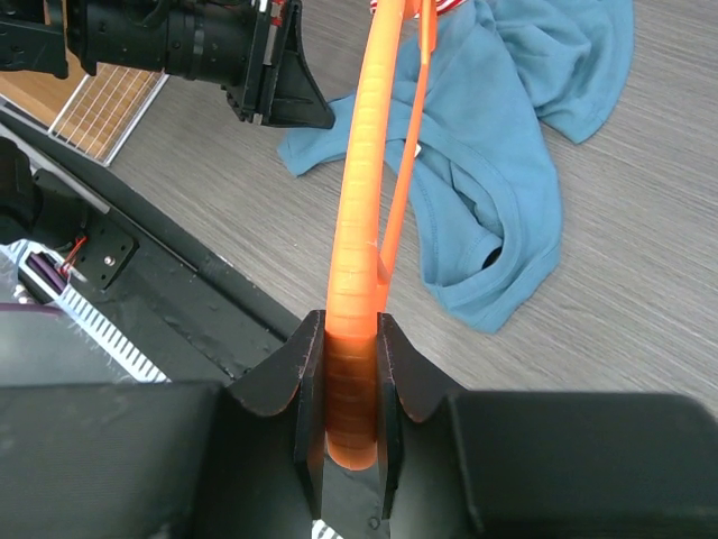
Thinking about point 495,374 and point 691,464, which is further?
point 495,374

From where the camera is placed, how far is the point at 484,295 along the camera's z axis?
0.364 metres

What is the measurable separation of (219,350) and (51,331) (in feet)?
0.739

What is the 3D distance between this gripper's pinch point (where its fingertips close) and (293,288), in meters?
0.298

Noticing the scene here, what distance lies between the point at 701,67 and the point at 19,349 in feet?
2.508

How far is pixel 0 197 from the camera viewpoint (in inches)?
15.75

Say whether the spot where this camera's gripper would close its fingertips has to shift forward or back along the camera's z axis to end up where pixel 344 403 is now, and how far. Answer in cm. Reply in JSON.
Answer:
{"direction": "back", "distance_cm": 3.9}

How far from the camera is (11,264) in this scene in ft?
1.788

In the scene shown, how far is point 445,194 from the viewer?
1.326ft

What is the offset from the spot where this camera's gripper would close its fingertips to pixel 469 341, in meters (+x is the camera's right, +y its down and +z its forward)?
(0.098, 0.046, 0.236)

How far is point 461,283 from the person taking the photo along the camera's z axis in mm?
370

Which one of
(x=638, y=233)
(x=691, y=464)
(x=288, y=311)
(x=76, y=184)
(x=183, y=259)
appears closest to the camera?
(x=691, y=464)

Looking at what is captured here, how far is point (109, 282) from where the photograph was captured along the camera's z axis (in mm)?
495

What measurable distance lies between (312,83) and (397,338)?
324 mm

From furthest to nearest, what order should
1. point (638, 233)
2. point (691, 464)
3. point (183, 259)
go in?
1. point (183, 259)
2. point (638, 233)
3. point (691, 464)

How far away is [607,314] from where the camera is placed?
1.185ft

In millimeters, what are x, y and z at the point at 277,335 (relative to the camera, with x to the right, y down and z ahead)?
(-83, 66, 440)

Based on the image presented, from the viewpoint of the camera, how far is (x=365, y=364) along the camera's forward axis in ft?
0.366

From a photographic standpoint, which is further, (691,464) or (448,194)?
(448,194)

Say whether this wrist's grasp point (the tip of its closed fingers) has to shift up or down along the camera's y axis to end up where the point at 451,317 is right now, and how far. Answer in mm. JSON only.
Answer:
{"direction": "down", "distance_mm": 25}

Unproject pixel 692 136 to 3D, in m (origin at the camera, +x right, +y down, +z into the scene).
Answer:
(0.285, -0.113, 0.372)

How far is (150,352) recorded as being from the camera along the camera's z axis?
466 mm

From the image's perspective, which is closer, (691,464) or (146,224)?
(691,464)

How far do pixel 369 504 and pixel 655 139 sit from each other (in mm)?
403

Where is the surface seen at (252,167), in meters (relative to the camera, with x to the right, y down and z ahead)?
(-0.118, -0.111, 0.482)

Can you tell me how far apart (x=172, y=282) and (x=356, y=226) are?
416mm

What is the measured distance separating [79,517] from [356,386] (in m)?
0.085
